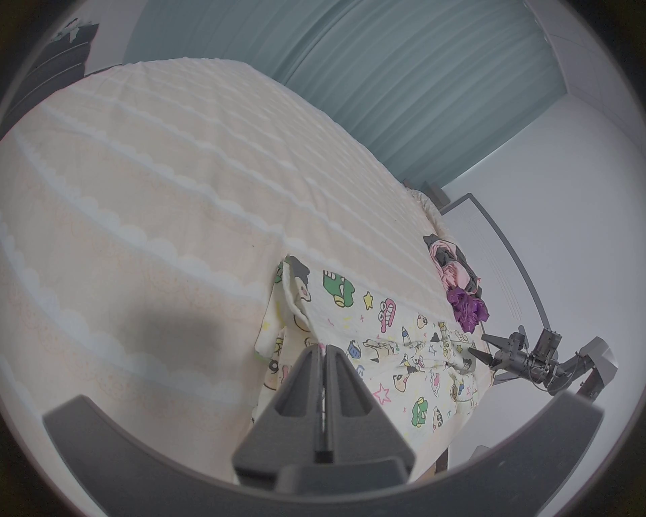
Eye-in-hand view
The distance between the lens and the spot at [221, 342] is 4.1 inches.
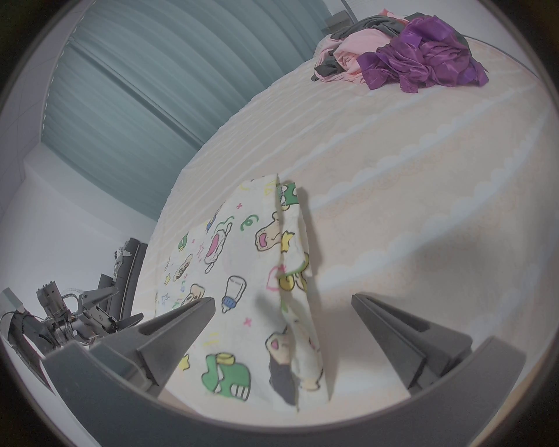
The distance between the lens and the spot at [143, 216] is 72.7 inches.
